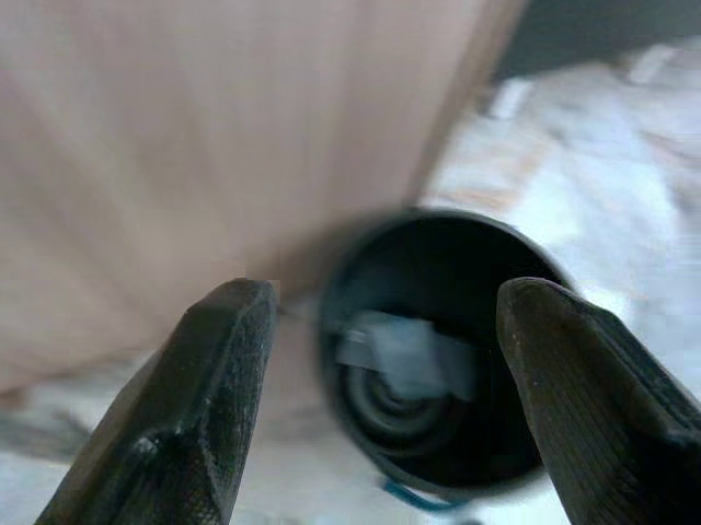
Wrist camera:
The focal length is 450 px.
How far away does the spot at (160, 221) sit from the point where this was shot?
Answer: 34.5 cm
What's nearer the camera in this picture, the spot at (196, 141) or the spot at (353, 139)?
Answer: The spot at (196, 141)
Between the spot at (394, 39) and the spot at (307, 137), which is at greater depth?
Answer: The spot at (307, 137)
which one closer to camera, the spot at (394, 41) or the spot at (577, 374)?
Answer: The spot at (577, 374)
